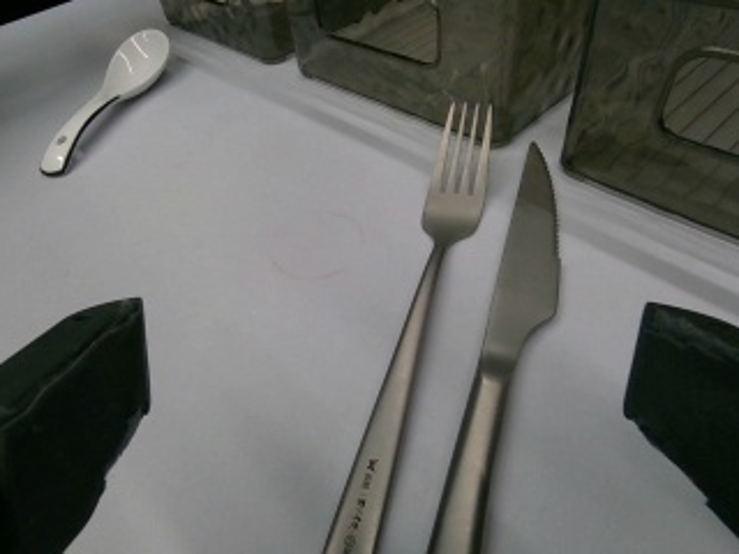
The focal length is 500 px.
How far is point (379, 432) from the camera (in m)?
0.148
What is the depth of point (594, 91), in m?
0.186
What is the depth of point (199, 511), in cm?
14.1
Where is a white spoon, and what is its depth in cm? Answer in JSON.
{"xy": [139, 61], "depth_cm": 33.1}
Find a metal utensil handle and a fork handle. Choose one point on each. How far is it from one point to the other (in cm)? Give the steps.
Metal utensil handle: pixel (463, 513), depth: about 13.0 cm
Fork handle: pixel (356, 525), depth: about 13.2 cm
Offset in the image plane: about 2.8 cm
Depth offset = 13.2 - 13.0 = 0.2 cm
Total distance = sqrt(offset in the image plane^2 + depth offset^2) = sqrt(2.8^2 + 0.2^2) = 2.8 cm
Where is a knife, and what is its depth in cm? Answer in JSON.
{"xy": [527, 287], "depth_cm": 17.3}
